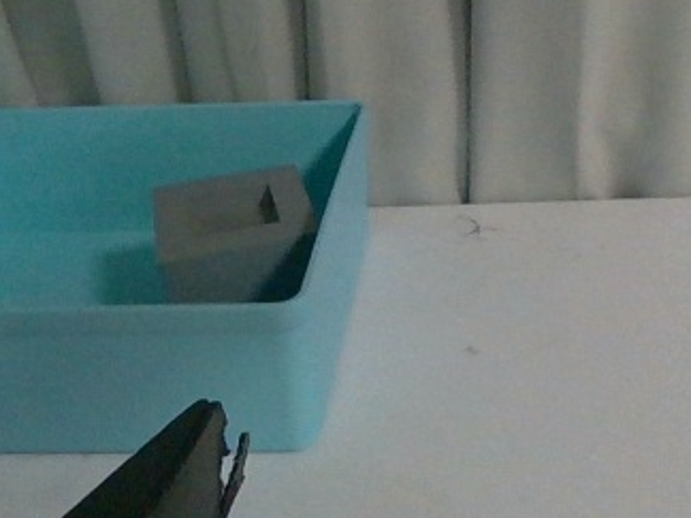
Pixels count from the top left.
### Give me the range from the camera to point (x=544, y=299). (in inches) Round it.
22 inches

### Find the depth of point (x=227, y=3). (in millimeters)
570 millimeters

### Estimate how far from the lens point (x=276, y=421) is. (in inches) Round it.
18 inches

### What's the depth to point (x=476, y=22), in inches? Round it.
22 inches

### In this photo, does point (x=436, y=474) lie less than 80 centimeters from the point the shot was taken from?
Yes

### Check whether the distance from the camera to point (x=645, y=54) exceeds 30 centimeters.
Yes

